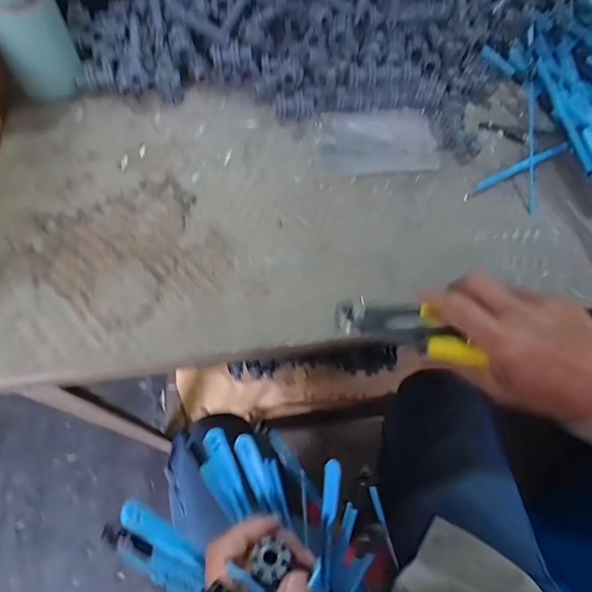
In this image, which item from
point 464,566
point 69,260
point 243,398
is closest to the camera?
point 69,260

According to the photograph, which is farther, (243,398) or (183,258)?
(243,398)

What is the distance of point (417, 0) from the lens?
1.503ft

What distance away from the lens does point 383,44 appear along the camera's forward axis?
0.44 metres

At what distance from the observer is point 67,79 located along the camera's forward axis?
426 mm

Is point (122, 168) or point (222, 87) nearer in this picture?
point (122, 168)

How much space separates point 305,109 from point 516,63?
22.0 cm

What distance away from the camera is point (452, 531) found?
48.1 centimetres

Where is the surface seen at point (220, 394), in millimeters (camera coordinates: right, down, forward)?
(-160, 208, 907)

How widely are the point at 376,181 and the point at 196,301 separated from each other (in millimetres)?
208

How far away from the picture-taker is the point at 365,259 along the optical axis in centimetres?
37.9

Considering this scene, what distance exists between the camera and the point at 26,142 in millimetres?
413

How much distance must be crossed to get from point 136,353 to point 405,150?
318 mm

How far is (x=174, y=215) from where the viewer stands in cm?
38.8

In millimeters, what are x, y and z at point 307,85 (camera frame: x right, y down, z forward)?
(11, -215, 440)

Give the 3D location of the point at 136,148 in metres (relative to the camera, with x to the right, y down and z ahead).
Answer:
(-0.155, -0.144, 0.420)

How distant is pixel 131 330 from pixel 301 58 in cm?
31.3

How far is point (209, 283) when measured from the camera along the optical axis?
14.24 inches

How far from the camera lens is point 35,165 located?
401 mm

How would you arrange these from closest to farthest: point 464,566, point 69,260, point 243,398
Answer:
point 69,260, point 464,566, point 243,398

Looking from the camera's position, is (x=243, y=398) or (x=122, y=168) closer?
(x=122, y=168)

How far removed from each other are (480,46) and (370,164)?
18.8cm

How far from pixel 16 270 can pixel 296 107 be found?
11.64 inches
